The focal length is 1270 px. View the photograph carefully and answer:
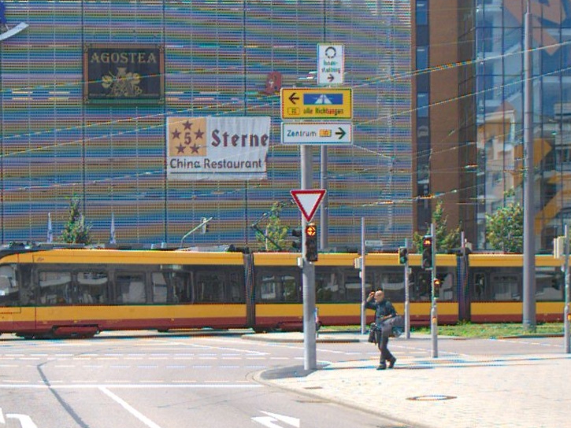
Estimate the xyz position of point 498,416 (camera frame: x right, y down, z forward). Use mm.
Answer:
(2786, 2552, 17098)

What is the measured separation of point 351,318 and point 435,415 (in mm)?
39164

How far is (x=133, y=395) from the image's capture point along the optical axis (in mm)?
21341

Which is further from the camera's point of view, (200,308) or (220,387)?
(200,308)

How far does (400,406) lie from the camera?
62.6 ft

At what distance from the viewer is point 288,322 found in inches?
2178

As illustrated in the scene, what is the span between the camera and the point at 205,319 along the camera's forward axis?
52780 mm

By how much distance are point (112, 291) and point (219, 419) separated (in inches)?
1296

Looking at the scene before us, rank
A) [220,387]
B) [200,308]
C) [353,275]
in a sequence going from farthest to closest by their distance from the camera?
[353,275] → [200,308] → [220,387]

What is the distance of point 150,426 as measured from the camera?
1625cm

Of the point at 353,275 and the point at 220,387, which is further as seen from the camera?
the point at 353,275

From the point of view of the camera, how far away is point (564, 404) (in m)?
18.4

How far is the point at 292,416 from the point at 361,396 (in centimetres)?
306

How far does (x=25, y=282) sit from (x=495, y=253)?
2339cm

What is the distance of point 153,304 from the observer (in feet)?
167

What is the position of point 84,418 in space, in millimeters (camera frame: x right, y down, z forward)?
(-2769, 2692, 17340)

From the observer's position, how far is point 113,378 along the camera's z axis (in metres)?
26.0

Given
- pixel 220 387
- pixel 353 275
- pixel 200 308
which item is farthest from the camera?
pixel 353 275

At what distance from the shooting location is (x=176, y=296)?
5196 cm

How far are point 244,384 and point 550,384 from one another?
6000 millimetres

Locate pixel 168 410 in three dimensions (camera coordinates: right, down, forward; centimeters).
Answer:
(-172, 278, 1871)

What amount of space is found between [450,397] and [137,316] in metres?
31.6
